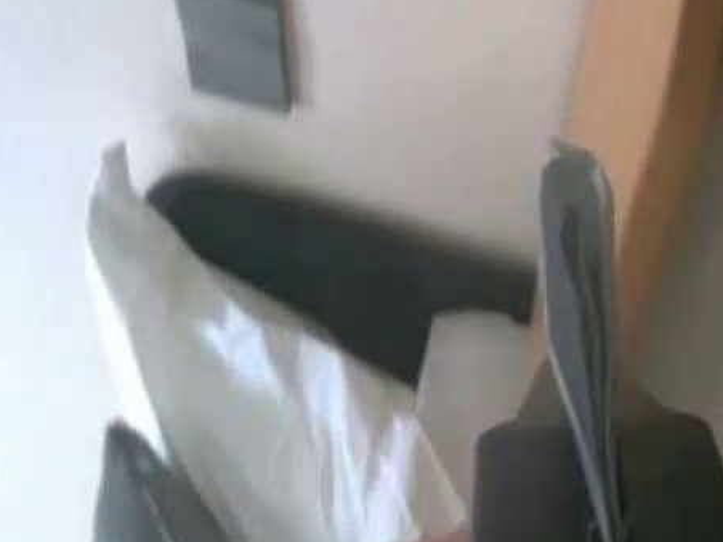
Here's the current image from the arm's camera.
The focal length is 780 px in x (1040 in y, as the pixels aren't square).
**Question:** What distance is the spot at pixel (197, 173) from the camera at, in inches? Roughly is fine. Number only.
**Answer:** 32

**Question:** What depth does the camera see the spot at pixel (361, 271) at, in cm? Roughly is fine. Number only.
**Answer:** 77

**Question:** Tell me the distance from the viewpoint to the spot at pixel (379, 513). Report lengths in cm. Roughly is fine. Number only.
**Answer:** 63

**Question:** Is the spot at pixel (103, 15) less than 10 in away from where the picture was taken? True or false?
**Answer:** False.

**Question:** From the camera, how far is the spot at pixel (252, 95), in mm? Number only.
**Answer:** 730

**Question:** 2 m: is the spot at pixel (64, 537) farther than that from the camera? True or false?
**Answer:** False.

